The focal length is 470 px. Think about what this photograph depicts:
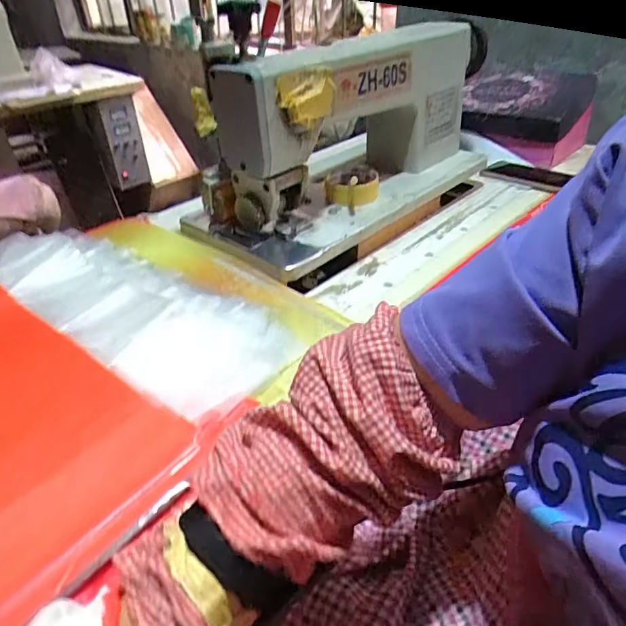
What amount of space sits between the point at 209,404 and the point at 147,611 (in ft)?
0.714

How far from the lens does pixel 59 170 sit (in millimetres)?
2142

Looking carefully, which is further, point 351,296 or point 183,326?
point 351,296

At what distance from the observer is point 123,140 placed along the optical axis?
208.7cm

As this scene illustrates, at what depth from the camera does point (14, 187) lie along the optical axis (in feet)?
5.105

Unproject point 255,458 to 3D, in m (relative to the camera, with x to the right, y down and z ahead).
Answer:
(-0.030, 0.076, 0.248)

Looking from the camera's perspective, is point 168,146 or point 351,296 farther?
point 168,146

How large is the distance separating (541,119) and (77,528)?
1014 millimetres

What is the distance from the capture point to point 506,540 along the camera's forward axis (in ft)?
1.110

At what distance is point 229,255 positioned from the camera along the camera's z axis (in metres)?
0.626

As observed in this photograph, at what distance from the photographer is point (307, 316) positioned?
0.524m

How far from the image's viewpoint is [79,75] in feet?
7.234

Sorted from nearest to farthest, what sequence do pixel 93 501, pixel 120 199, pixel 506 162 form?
pixel 93 501, pixel 506 162, pixel 120 199

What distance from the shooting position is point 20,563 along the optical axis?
29.2cm

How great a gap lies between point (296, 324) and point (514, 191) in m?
0.580

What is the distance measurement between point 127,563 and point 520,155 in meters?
0.962

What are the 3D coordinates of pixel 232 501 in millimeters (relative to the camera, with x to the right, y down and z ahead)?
(-41, 95, 239)

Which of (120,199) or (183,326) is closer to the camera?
(183,326)

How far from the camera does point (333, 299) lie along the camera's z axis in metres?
0.590

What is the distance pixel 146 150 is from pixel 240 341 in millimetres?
2027

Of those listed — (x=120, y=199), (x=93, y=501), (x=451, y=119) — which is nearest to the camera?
(x=93, y=501)

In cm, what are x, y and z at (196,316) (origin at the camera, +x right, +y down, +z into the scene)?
(-11.9, 0.3, 48.3)

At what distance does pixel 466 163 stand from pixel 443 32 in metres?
0.210
